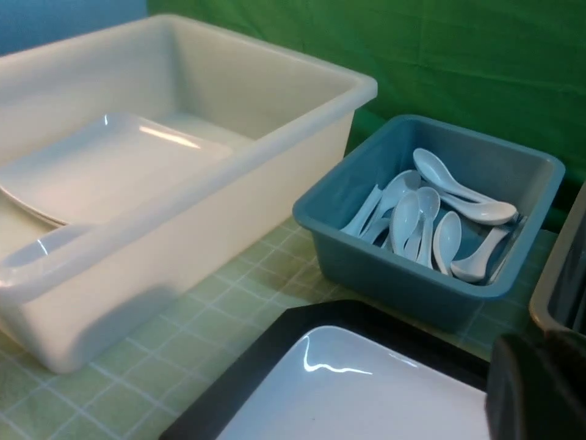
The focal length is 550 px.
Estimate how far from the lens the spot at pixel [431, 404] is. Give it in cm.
47.3 cm
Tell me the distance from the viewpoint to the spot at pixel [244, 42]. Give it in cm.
80.8 cm
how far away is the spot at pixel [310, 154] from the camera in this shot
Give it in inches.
26.1 in
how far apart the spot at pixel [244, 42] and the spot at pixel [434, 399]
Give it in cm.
56.2 cm
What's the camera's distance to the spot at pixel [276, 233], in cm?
68.2 cm
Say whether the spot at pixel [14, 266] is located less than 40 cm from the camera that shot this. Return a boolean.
False
